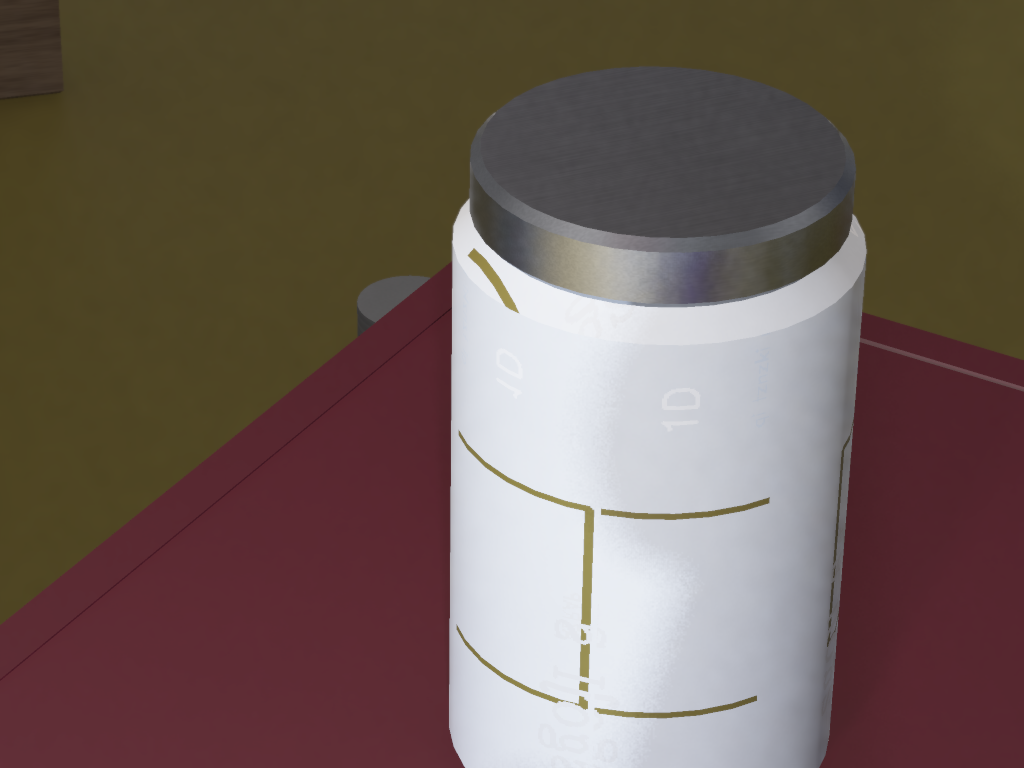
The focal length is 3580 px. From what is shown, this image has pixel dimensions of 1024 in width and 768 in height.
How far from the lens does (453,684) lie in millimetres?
749

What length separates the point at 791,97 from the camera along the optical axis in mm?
712

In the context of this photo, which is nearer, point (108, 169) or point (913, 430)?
point (913, 430)

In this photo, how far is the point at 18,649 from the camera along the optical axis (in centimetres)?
79.3

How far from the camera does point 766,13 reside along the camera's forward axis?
369.0 cm

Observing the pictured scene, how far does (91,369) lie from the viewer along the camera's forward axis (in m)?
3.072

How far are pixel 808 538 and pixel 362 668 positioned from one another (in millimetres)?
127

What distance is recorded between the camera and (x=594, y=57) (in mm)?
3598

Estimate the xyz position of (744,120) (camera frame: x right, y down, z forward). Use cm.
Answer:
(4.6, -5.2, 70.3)

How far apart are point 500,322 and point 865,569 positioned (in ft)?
0.571

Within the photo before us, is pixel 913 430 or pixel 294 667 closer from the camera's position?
pixel 294 667

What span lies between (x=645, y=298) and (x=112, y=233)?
264.1cm

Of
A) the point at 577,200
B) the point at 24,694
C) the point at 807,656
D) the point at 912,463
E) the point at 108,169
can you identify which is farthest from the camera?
the point at 108,169

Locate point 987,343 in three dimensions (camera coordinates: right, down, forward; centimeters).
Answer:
(41.6, -3.5, 313.2)

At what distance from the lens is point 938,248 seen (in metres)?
3.275

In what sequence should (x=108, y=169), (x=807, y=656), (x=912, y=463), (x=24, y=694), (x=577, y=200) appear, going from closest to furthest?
1. (x=577, y=200)
2. (x=807, y=656)
3. (x=24, y=694)
4. (x=912, y=463)
5. (x=108, y=169)

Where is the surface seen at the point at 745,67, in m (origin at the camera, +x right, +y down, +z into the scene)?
(0.234, -0.317, 3.584)

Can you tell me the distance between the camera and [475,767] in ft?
2.444

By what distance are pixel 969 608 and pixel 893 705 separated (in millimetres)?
42

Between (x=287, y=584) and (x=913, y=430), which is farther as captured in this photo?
(x=913, y=430)

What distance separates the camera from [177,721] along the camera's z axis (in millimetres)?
772

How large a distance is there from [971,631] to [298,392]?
184 millimetres

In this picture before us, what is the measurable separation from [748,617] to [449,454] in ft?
0.563
